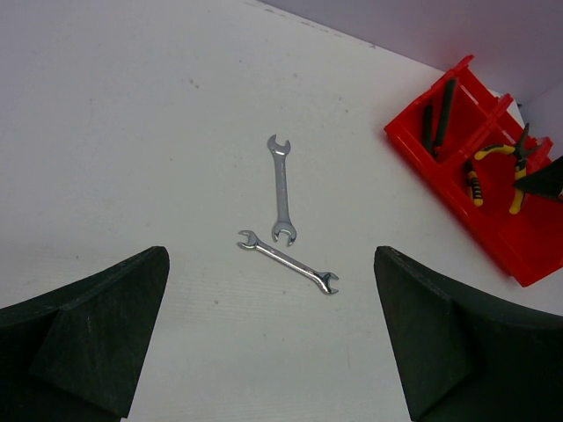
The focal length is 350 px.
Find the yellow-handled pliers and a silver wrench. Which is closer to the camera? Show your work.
Yellow-handled pliers: at (516, 149), depth ≈ 59.2 cm
Silver wrench: at (321, 279), depth ≈ 44.7 cm
Comparison: 44.7 < 59.2
Closer: silver wrench
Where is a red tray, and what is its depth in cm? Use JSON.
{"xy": [522, 242], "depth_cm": 63.5}
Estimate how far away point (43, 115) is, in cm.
39.0
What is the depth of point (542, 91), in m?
0.85
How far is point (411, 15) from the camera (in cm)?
65.9
